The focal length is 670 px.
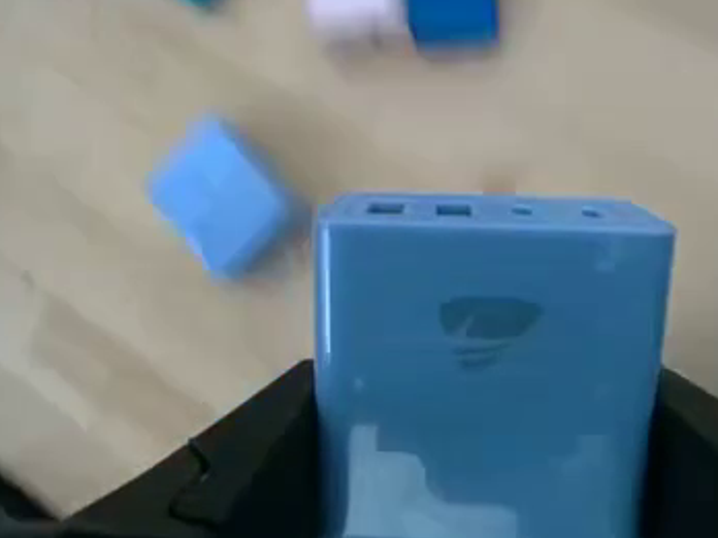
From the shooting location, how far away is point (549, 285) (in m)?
0.079

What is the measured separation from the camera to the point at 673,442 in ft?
0.259

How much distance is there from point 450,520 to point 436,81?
0.221 m

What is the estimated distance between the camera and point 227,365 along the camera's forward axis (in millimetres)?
308

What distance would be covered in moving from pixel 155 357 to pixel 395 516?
9.89 inches

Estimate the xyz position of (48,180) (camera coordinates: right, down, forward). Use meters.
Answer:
(-0.151, -0.043, 0.340)

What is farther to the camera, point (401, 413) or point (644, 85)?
point (644, 85)

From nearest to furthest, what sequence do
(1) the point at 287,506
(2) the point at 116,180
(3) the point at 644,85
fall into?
(1) the point at 287,506 < (3) the point at 644,85 < (2) the point at 116,180

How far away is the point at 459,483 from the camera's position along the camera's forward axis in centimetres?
8.6

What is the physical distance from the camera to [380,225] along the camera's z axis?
82 millimetres

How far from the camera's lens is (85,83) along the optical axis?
1.097ft

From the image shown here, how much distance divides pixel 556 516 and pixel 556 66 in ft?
0.710

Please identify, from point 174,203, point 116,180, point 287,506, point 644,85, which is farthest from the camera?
point 116,180

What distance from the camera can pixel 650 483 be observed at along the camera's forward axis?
0.085 meters

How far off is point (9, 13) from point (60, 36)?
3.4cm

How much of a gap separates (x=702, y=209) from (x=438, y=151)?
0.346ft

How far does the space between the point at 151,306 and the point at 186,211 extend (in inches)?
2.41

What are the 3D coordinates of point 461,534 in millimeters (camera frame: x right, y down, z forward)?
(14, 35, 88)

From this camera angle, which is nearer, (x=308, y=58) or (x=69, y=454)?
(x=308, y=58)

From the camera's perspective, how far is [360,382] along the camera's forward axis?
0.282 feet

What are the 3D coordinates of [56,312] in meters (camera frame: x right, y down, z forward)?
(-0.146, 0.021, 0.338)

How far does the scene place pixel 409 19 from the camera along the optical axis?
264 millimetres

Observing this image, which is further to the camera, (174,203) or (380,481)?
(174,203)
